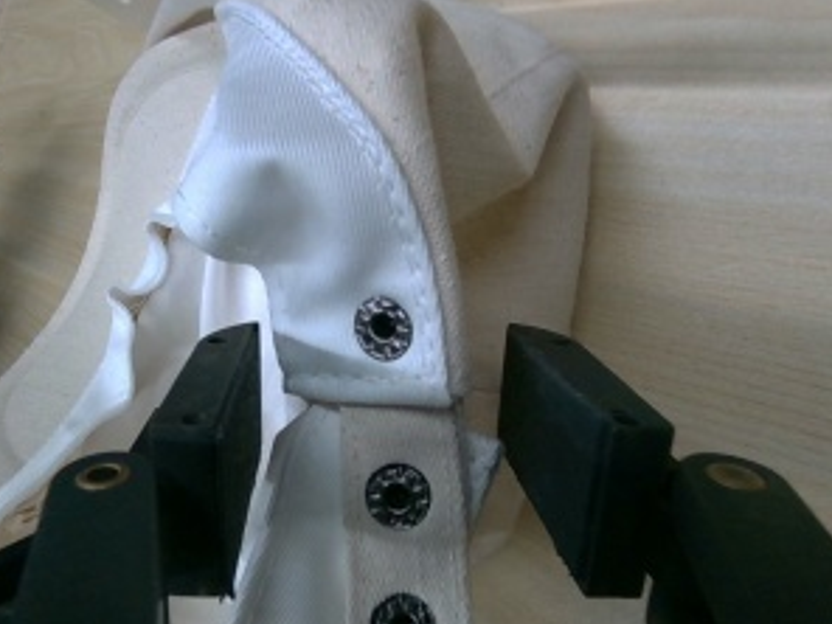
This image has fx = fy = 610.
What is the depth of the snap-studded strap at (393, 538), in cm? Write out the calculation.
Real size ≈ 1.5 cm
Endpoints: (350, 540), (466, 535)
Size in pixels = √((466 − 350)² + (540 − 535)²) = 116 px
Distance = focal length × real size ÷ size in pixels = 610 × 1.5 ÷ 116 = 7.9 cm
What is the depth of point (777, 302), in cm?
12.5
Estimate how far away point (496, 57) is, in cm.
11.9
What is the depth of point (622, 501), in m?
0.073
